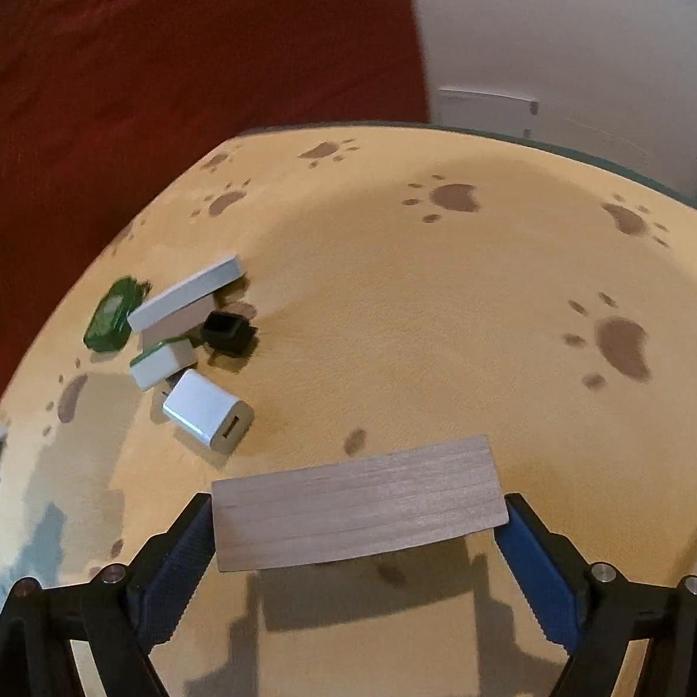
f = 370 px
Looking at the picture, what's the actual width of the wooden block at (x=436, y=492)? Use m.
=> around 0.028 meters
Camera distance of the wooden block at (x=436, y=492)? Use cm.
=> around 10.3 centimeters
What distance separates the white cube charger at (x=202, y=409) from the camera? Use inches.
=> around 6.7 inches
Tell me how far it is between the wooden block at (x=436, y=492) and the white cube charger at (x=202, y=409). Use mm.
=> around 123 millimeters
